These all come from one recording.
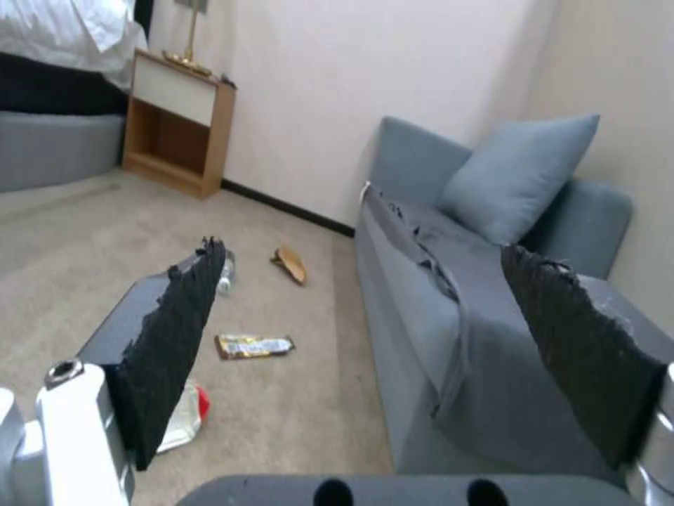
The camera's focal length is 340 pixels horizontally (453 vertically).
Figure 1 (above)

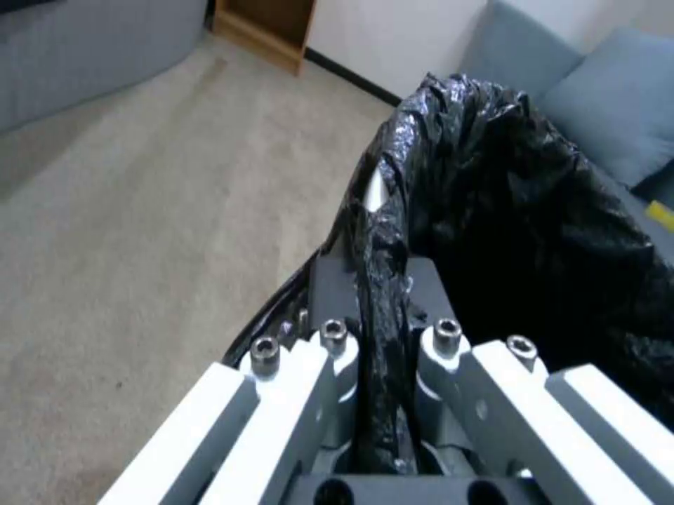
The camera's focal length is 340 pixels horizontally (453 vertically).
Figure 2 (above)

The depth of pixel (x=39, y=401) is 0.399 m.
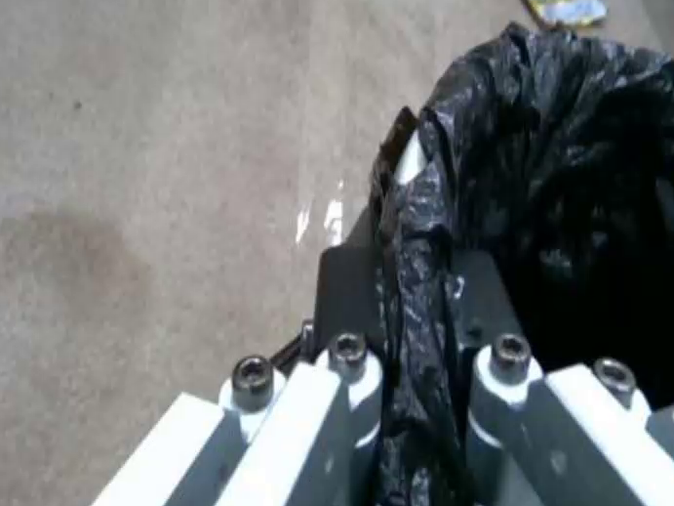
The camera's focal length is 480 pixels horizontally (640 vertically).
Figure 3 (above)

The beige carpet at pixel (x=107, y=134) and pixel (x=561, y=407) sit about 0.428 m from each other.
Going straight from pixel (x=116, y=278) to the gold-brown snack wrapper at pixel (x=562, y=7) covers 0.746 m.
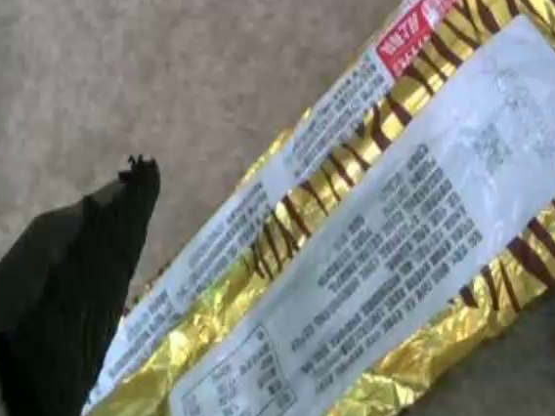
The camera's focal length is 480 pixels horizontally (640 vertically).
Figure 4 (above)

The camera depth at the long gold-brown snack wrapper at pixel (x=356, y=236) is 0.129 m.
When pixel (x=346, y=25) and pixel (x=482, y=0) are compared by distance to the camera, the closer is pixel (x=482, y=0).
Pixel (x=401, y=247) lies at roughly 0.122 m from the camera.
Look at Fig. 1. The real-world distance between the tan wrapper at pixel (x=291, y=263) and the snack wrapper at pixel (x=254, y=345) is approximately 0.453 m.
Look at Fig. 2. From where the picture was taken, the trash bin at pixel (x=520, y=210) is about 0.197 m away.
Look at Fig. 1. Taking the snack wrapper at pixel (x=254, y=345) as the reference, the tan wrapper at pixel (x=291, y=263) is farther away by 0.428 m.
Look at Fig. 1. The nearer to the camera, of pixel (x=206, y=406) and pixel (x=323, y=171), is pixel (x=206, y=406).
